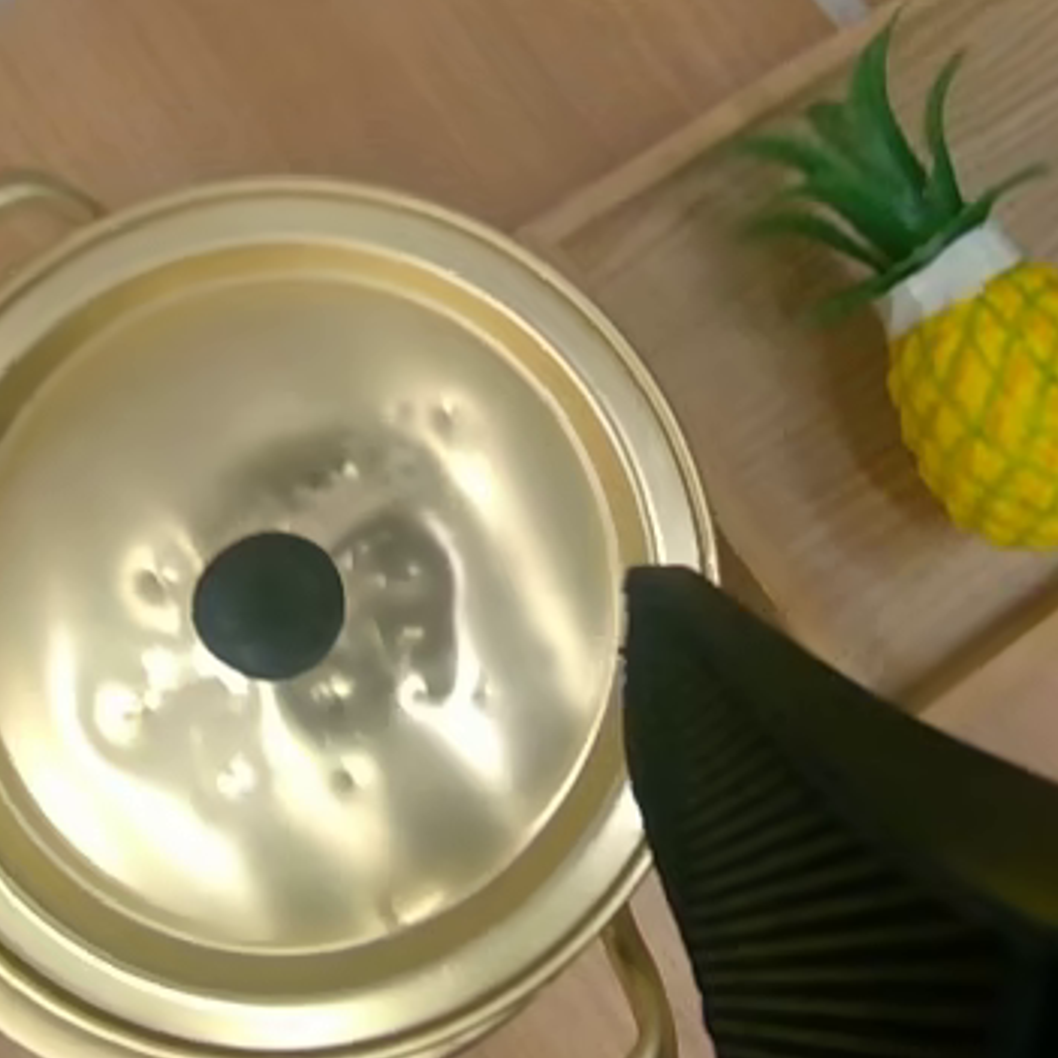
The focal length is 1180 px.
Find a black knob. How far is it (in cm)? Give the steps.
Pixel: (269, 598)
Edges: (194, 605), (342, 605)
Apparent size = 342 - 194 = 148 px
Physical size ≈ 2.8 cm
Depth = focal length × physical size / apparent size = 1180 × 2.8 / 148 = 22.3 cm
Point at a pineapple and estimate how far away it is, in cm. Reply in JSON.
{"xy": [1041, 414], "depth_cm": 25.5}
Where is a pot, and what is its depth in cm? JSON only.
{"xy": [284, 483], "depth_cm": 23.8}
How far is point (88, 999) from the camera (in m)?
0.219
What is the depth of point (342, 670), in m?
0.227
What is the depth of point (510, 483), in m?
0.239
